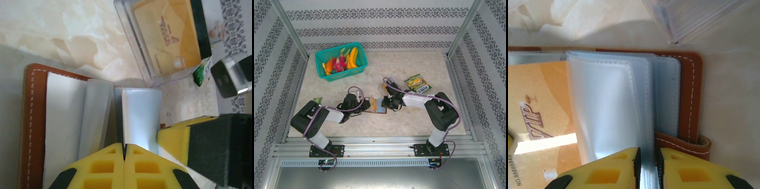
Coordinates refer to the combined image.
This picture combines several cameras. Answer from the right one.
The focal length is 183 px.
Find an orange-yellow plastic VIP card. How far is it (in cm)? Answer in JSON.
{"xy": [537, 108], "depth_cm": 11.3}
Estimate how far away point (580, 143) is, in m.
0.120
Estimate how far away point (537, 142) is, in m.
0.119
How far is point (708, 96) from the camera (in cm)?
8.3
